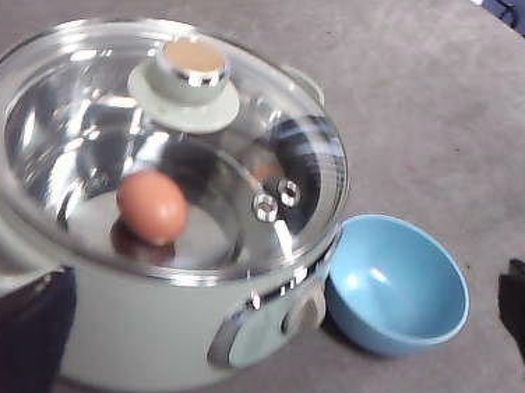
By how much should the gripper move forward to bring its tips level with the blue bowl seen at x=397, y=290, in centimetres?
34 cm
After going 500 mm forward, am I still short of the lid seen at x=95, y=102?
no
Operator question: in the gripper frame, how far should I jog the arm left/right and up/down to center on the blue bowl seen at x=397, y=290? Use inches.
3 in to the right and 9 in down
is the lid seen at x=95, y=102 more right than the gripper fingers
no
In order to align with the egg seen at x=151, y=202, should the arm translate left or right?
left
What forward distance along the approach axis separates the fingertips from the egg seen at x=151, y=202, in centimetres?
28 cm
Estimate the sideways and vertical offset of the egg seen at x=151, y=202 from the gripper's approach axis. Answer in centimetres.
10 cm to the left and 11 cm down
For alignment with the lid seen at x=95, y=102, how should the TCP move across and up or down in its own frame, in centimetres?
14 cm to the left and 5 cm down
